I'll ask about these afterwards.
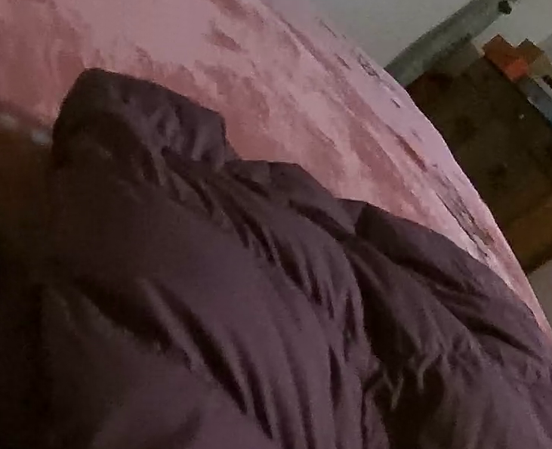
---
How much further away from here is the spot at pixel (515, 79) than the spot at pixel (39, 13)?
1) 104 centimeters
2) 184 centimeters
2

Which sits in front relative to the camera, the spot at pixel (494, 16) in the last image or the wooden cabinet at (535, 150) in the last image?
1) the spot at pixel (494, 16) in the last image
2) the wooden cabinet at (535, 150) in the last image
2

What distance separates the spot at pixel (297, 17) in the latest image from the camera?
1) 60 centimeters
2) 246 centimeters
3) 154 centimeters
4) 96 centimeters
4

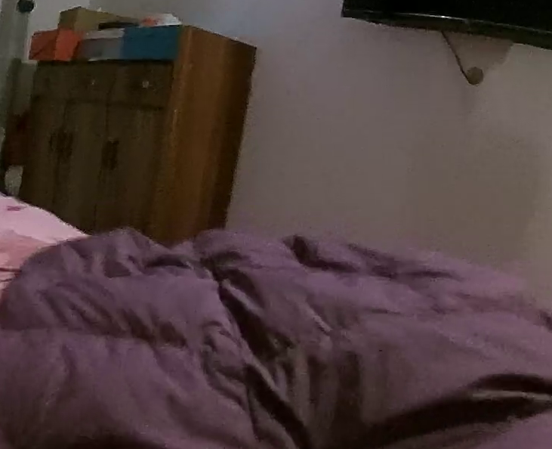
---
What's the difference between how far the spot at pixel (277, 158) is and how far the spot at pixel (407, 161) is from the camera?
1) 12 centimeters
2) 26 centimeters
2

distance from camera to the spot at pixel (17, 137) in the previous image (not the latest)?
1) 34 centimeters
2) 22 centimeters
2

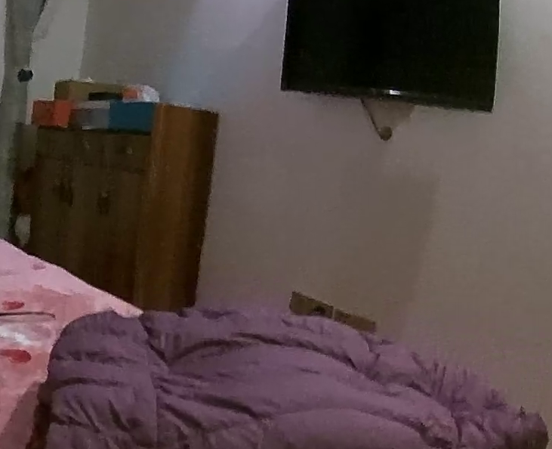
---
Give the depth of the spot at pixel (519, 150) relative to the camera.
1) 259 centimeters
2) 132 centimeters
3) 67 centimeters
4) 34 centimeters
2

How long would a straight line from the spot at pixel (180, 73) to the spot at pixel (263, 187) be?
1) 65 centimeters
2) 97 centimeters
1

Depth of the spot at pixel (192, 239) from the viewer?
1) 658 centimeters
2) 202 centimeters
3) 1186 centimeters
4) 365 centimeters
2

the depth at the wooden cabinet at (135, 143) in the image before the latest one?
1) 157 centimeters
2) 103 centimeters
1

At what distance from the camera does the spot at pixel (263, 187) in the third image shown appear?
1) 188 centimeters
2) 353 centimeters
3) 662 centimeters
1

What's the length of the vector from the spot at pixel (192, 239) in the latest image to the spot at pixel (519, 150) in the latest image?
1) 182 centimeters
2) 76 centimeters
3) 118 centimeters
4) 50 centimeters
3

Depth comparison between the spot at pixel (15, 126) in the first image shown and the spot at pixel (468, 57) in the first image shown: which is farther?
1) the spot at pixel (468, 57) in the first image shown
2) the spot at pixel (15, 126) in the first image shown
1

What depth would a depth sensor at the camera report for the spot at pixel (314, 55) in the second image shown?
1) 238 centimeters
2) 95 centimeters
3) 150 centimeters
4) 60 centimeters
3

